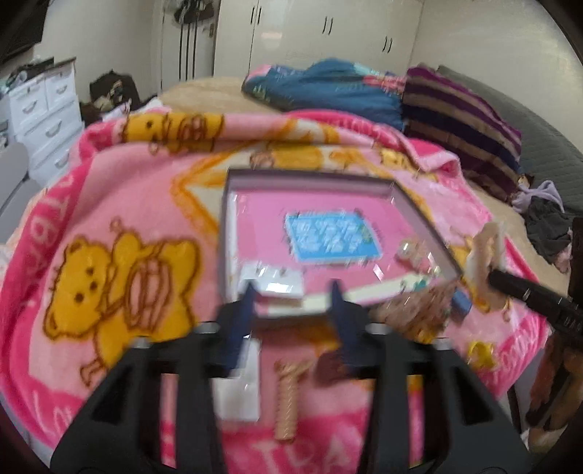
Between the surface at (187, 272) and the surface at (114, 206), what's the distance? ~17.3 cm
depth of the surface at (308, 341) Looks like 19.5 cm.
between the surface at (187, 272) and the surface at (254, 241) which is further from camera My answer is the surface at (254, 241).
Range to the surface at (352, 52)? 192.2 cm or so.
